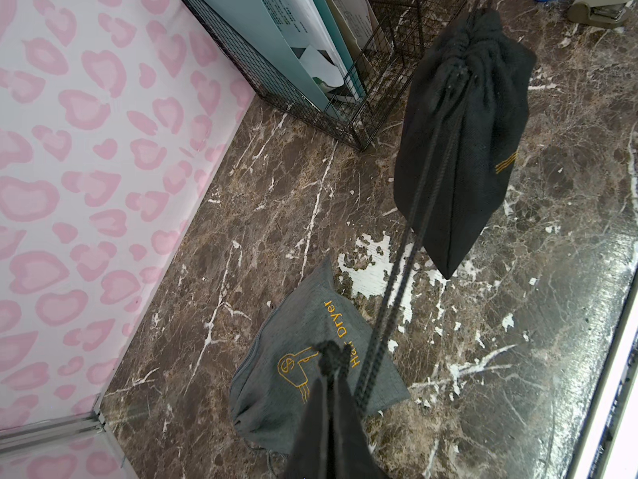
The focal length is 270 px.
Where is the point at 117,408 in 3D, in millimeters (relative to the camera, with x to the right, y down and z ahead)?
(-408, 322, 561)

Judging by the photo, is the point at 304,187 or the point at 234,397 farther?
the point at 304,187

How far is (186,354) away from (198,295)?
0.103 meters

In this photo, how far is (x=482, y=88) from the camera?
0.668 ft

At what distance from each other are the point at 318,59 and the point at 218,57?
31.6cm

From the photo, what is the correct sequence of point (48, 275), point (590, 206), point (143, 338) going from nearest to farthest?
1. point (590, 206)
2. point (48, 275)
3. point (143, 338)

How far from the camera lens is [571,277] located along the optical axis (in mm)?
299

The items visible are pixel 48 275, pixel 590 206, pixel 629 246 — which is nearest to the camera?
pixel 629 246

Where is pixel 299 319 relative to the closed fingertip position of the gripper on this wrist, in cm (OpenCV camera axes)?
(-2.8, 4.6, 24.9)

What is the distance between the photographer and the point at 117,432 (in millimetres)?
545

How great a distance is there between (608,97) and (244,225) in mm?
581

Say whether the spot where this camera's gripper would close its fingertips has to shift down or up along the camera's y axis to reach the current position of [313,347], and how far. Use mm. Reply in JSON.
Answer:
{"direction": "down", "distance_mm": 82}

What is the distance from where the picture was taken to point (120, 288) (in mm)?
587

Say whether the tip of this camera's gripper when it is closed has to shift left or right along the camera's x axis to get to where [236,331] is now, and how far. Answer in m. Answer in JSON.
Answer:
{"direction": "left", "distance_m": 0.150}

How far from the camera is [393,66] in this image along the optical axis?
489 mm

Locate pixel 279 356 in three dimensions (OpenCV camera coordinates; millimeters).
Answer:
(-48, 136, 336)

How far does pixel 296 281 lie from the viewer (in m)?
0.458

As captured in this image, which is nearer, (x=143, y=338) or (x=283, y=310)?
(x=283, y=310)

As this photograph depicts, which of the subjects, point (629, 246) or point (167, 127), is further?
point (167, 127)

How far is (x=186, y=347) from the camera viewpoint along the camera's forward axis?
525 mm

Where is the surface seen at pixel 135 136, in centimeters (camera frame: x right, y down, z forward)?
(-34.8, -18.4, 52.3)

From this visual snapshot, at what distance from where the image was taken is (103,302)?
22.45 inches

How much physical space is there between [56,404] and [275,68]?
74.4 centimetres

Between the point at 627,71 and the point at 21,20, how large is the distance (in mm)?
808

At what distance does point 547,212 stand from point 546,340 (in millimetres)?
145

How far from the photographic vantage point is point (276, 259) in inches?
19.20

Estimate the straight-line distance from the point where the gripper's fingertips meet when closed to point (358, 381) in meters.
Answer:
0.278
